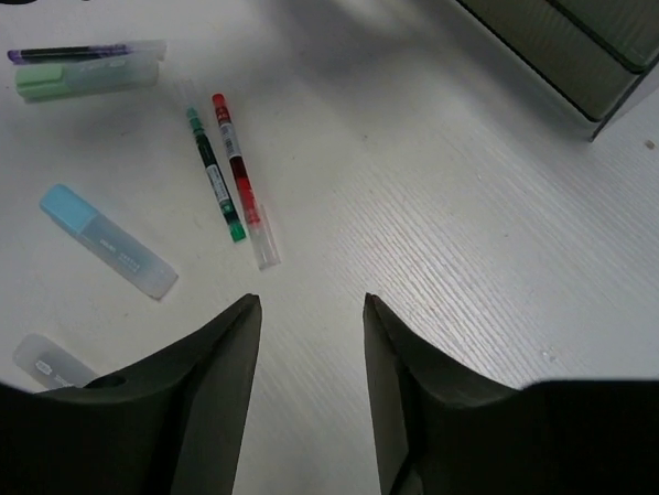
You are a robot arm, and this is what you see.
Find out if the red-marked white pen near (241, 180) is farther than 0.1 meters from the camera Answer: Yes
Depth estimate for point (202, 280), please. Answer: About 0.29 meters
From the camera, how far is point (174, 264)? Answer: About 0.30 meters
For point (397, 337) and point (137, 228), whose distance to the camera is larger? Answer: Point (137, 228)
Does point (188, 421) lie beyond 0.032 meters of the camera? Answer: Yes
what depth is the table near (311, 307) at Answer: About 0.28 meters
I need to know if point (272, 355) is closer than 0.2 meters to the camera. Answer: No
